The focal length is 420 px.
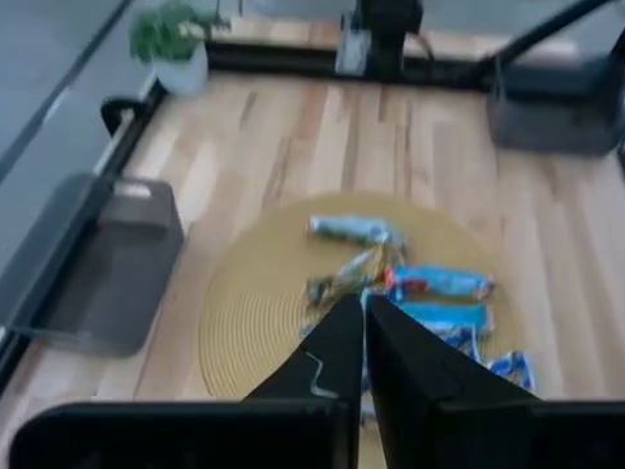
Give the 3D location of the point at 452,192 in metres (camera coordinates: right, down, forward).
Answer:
(0.195, -0.059, 0.582)

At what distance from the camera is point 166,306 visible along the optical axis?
492 mm

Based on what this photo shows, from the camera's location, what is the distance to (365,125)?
26.02 inches

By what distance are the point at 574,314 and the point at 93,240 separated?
596mm

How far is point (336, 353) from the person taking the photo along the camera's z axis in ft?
0.236

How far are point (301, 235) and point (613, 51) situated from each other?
1.817 ft

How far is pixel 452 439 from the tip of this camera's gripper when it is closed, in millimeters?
59

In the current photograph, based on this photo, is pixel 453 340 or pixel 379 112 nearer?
pixel 453 340

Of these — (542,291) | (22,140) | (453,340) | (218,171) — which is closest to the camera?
(453,340)

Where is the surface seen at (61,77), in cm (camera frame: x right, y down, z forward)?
(-122.7, -76.8, 208.5)

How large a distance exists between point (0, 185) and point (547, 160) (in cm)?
193.0

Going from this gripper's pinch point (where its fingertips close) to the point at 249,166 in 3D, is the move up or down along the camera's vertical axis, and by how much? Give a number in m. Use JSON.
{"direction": "up", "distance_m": 0.119}

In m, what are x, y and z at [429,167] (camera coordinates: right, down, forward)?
(0.169, -0.097, 0.608)

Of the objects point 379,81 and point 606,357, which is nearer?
point 606,357

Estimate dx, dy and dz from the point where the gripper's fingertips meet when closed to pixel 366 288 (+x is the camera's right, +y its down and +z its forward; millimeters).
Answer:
(48, 41, 367)

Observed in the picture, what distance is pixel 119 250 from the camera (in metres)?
0.538

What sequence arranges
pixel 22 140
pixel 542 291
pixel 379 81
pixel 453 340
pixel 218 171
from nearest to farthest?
pixel 453 340 < pixel 542 291 < pixel 218 171 < pixel 379 81 < pixel 22 140

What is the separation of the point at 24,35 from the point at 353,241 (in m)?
2.615

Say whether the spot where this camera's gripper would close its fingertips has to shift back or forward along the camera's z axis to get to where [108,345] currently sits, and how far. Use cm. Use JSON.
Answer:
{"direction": "forward", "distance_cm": 32.0}

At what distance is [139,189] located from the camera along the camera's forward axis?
0.520m

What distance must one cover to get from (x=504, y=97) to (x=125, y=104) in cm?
56.6

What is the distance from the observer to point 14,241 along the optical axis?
5.066ft

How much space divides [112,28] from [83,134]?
2.784 ft

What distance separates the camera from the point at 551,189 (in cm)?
58.3

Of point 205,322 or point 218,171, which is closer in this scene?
point 205,322

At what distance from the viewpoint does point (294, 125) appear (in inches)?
26.12

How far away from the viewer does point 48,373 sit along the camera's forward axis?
1.476 feet
